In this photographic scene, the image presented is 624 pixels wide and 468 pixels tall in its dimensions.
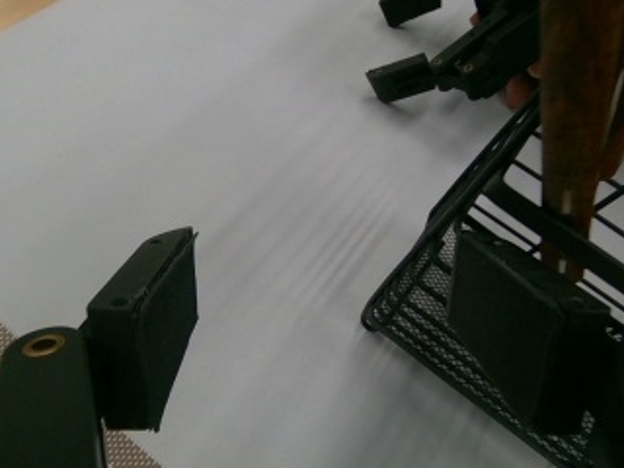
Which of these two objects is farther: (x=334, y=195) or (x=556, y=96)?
(x=334, y=195)

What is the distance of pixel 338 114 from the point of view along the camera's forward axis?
10.97 inches

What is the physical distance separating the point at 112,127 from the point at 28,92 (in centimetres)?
5.5

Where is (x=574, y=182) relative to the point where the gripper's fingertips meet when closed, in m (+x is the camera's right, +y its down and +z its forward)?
(0.050, -0.018, -0.025)

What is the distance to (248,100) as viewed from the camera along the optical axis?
10.57 inches

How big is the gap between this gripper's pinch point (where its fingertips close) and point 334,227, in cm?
12.7

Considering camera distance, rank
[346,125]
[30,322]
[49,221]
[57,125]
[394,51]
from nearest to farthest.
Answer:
[30,322]
[49,221]
[57,125]
[346,125]
[394,51]

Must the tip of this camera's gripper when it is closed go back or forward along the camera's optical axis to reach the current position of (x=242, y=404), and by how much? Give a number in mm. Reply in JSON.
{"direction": "forward", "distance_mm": 75}

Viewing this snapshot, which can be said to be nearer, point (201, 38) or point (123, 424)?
point (123, 424)

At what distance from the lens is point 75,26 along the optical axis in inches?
10.52

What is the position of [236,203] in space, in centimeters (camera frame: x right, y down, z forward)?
(-4.2, -1.7, 23.4)

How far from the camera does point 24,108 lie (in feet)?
0.764

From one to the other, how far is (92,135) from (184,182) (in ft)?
0.198

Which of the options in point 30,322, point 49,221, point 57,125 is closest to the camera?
point 30,322

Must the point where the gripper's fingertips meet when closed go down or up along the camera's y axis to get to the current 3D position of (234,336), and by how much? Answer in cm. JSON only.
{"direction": "down", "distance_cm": 4.2}

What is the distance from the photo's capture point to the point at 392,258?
0.238m

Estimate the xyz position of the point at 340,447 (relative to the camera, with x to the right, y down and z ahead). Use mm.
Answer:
(12, 95, 189)

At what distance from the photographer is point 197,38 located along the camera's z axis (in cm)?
28.3

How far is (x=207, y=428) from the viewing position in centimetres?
18.2

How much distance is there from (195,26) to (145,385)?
0.921 feet

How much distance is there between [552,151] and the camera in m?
0.081

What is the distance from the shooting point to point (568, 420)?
0.075m

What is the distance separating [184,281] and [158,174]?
159 millimetres

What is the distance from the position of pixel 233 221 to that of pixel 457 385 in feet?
0.446

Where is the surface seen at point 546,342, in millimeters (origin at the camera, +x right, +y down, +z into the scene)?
(39, 18, 72)

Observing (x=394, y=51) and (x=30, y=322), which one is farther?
(x=394, y=51)

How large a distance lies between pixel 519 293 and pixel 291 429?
5.57 inches
